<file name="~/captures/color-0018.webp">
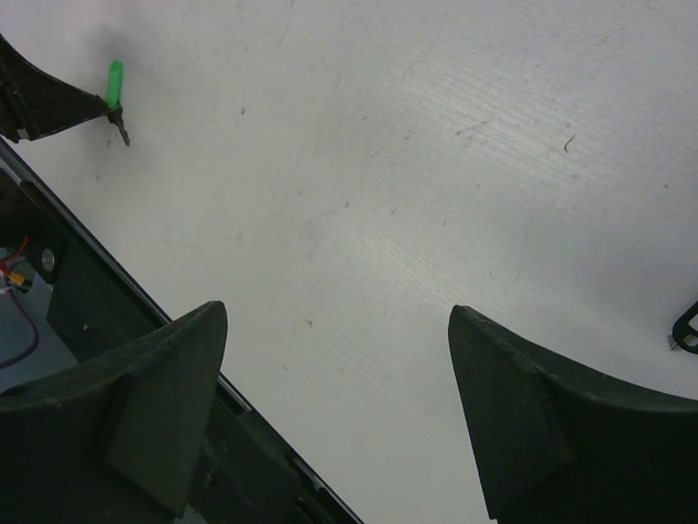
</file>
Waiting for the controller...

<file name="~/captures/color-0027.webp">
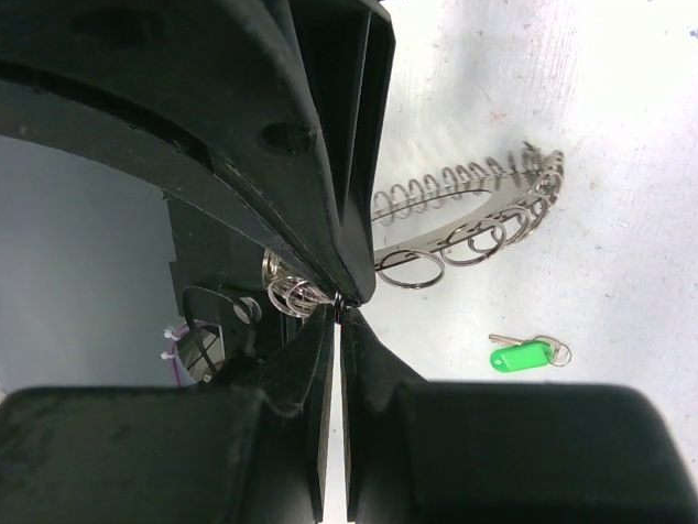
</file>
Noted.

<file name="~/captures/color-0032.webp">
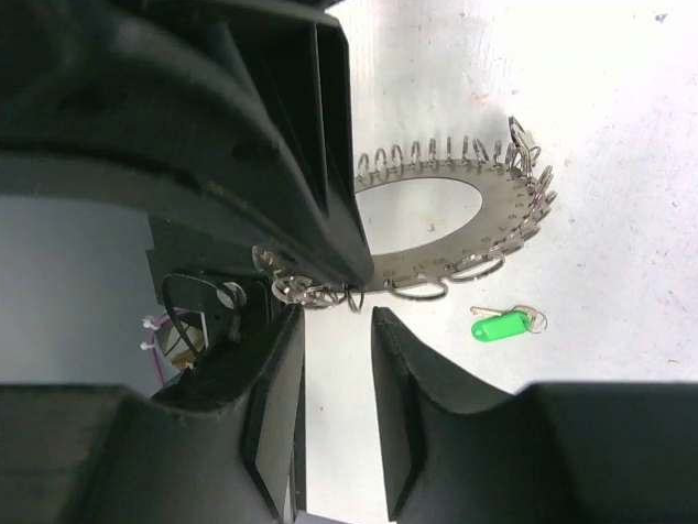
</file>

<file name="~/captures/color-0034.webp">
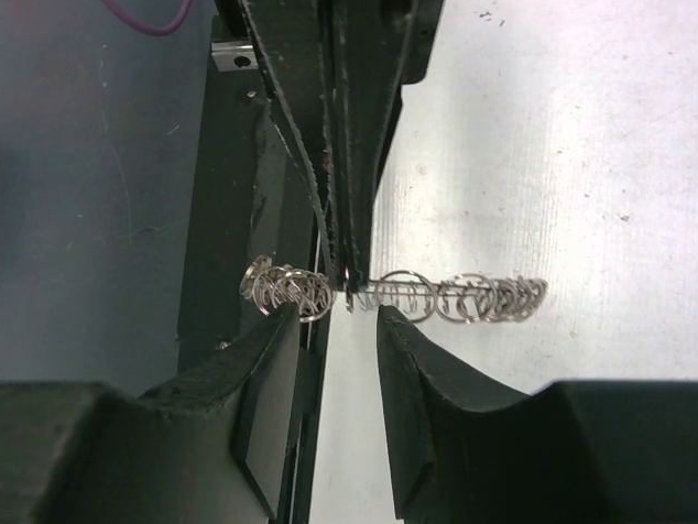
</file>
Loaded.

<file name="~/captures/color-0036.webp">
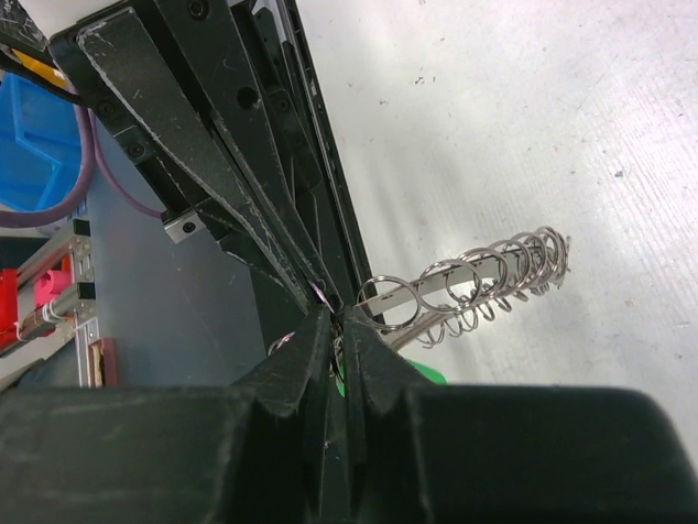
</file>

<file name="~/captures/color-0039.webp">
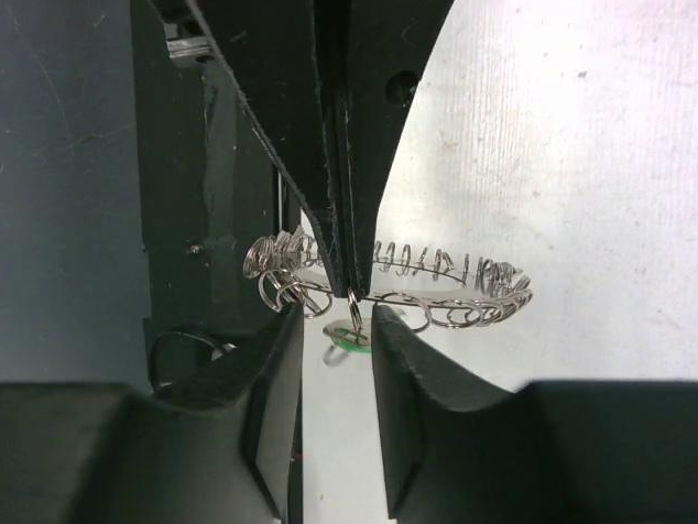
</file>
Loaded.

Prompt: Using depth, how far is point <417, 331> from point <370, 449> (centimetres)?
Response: 12.4

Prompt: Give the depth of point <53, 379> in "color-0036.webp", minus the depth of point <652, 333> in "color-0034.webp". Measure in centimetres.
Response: 57.2

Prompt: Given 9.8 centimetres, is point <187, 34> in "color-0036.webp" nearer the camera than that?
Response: no

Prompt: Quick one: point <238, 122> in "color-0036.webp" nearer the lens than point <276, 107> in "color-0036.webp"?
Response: yes

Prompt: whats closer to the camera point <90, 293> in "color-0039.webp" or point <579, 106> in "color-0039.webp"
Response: point <579, 106> in "color-0039.webp"

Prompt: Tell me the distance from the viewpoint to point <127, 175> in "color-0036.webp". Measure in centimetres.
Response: 71.9

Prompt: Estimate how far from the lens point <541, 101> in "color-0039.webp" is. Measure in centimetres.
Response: 33.2

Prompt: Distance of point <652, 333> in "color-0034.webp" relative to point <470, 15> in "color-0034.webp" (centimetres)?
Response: 28.8

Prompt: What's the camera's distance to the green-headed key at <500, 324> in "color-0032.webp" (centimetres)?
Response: 36.4

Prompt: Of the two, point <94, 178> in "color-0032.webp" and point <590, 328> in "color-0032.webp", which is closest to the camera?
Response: point <94, 178> in "color-0032.webp"

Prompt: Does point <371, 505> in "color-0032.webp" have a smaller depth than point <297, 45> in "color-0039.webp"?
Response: no

